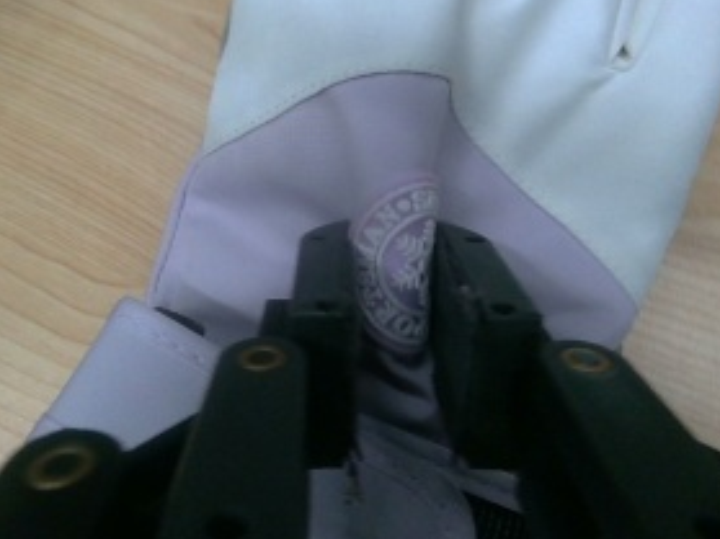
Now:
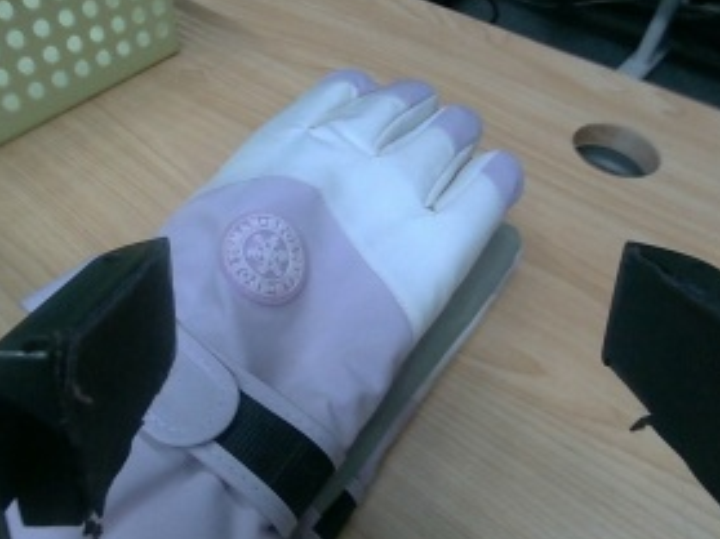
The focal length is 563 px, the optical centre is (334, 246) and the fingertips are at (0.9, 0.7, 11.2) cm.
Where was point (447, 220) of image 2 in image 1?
[657, 68]
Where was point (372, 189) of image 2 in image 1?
[517, 45]
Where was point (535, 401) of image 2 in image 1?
out of view
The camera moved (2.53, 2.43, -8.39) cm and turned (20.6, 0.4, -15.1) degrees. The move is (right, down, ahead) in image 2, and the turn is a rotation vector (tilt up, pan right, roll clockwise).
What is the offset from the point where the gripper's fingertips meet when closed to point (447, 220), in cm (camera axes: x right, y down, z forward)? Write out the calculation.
Match in image 1: (657, 68)
Lens distortion: small
With the camera's turn undone = (657, 68) rotated by (-20.6, -0.4, 15.1) degrees = (653, 361)
Parallax in x = 653 - 447 = 206 px
Pixels from centre = 653 - 334 = 319 px
Depth = (focal length * move right - pixels from centre * move ahead) / parallax = (563 * 2.53 - 319 * (-8.39)) / 206 = (1424.39 - (-2676.41)) / 206 = 4100.8 / 206 = 19.9 cm
Right of the camera = (x - centre x) * depth / focal length = (447 - 334) * 19.9 / 563 = 4.0 cm
Down from the camera = (y - centre y) * depth / focal length = (220 - 246) * 19.9 / 563 = -0.9 cm
From the fingertips = (right, down, depth) - fingertips = (4.0, -0.9, 19.9) - (0.9, 0.7, 11.2) = (3.1, -1.6, 8.7) cm
Between the fingers? no
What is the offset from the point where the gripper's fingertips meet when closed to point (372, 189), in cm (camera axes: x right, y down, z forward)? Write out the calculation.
Match in image 1: (517, 45)
Lens distortion: small
With the camera's turn undone = (517, 45) rotated by (-20.6, -0.4, 15.1) degrees = (523, 304)
Parallax in x = 523 - 372 = 151 px
Pixels from centre = 523 - 334 = 189 px
Depth = (focal length * move right - pixels from centre * move ahead) / parallax = (563 * 2.53 - 189 * (-8.39)) / 151 = (1424.39 - (-1585.71)) / 151 = 3010.1 / 151 = 19.9 cm
Right of the camera = (x - centre x) * depth / focal length = (372 - 334) * 19.9 / 563 = 1.3 cm
Down from the camera = (y - centre y) * depth / focal length = (189 - 246) * 19.9 / 563 = -2.0 cm
From the fingertips = (right, down, depth) - fingertips = (1.3, -2.0, 19.9) - (0.9, 0.7, 11.2) = (0.4, -2.7, 8.7) cm
Between the fingers? no
